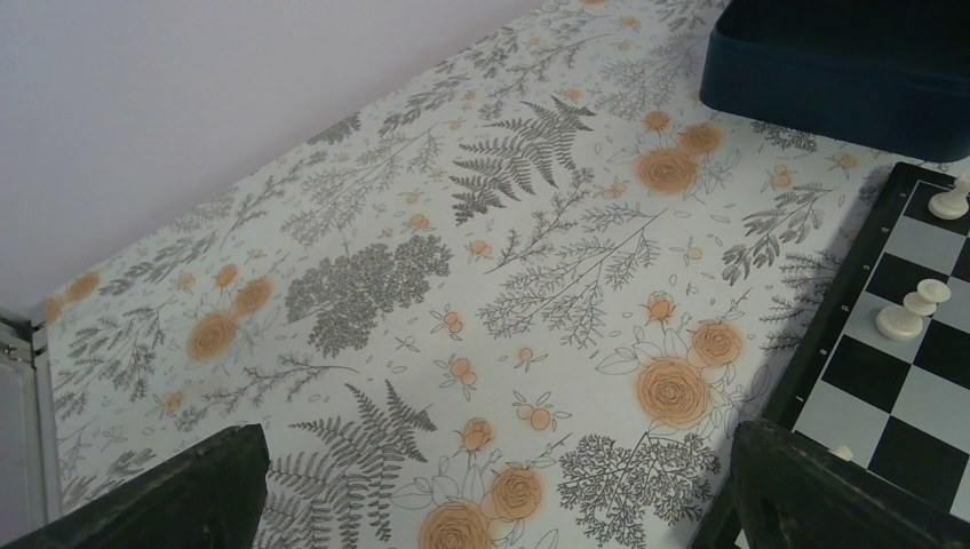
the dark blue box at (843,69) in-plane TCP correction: right: 8.9 in and up: 2.3 in
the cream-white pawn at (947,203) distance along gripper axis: 8.2 in
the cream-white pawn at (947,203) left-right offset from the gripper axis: right: 10.4 in
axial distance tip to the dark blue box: 10.8 in
